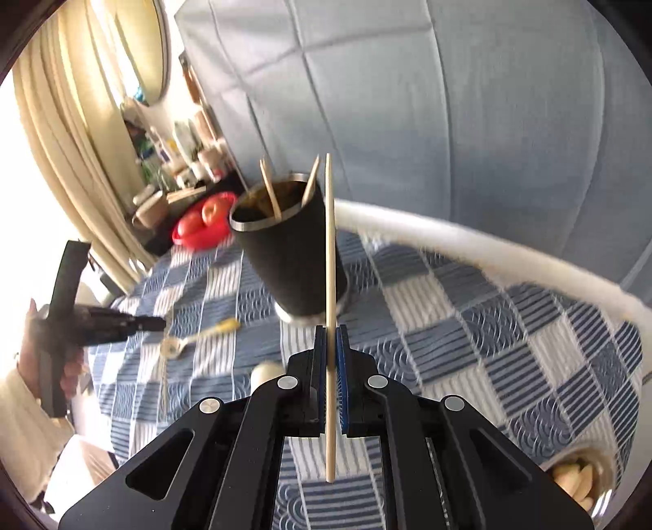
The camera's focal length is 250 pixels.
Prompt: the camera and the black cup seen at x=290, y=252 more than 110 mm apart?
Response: yep

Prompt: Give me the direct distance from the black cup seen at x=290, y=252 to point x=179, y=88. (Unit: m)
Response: 0.707 m

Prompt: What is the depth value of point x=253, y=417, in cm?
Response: Roughly 6.1 cm.

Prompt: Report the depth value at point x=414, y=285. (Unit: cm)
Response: Around 32.5 cm.

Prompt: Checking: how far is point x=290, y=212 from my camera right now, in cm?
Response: Roughly 22.7 cm from the viewpoint.

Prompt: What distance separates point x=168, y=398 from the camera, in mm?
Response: It's 288 mm away.

